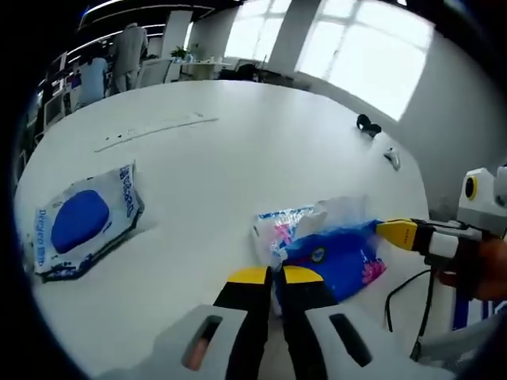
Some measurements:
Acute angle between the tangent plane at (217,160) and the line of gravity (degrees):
90
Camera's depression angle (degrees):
43
